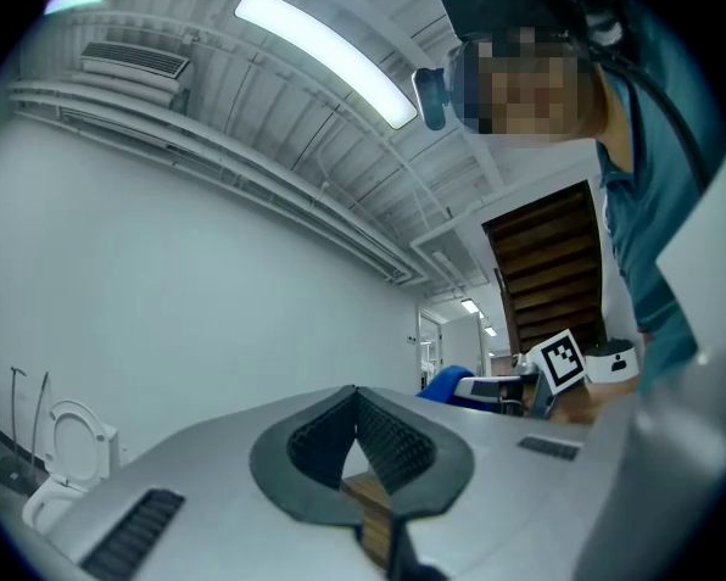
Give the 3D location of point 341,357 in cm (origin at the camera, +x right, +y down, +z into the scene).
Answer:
(-19.3, 61.7, 162.1)

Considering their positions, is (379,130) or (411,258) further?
(411,258)

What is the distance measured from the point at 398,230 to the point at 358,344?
138.0 cm

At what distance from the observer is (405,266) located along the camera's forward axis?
2.219m

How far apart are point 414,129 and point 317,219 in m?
1.166

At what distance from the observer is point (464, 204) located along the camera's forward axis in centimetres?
171.7

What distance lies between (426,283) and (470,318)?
93.7 centimetres

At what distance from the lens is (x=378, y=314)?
84.52 inches

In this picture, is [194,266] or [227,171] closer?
[194,266]

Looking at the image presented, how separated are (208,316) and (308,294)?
31.92 inches

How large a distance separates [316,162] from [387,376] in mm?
2301

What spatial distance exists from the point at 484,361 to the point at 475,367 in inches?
6.19

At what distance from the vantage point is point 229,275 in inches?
44.95

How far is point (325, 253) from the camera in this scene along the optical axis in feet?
6.067

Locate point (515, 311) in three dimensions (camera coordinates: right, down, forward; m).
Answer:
(2.064, 0.266, 2.093)

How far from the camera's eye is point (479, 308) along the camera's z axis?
3.252 meters

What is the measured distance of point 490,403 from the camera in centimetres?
19.4

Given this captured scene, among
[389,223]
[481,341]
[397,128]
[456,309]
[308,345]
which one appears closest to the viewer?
[397,128]

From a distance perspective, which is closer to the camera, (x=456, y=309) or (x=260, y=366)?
(x=260, y=366)

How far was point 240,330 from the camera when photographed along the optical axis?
1.101 meters

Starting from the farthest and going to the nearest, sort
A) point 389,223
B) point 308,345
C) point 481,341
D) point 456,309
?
point 456,309, point 481,341, point 389,223, point 308,345

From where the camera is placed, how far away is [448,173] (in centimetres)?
144.8

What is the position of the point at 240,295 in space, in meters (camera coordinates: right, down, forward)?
(-0.877, 0.031, 1.167)
